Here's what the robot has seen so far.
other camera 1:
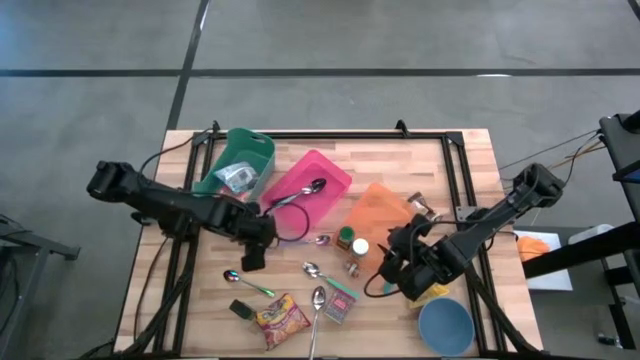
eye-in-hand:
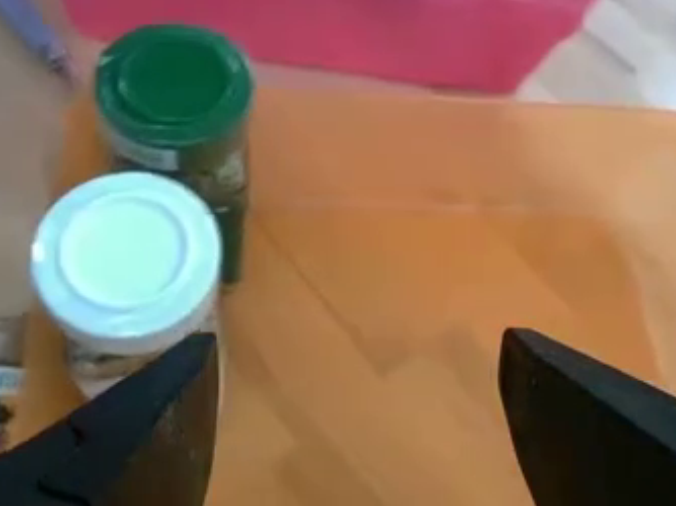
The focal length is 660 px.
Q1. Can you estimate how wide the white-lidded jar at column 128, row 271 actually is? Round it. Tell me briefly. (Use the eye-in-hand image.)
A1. It measures about 4 cm.

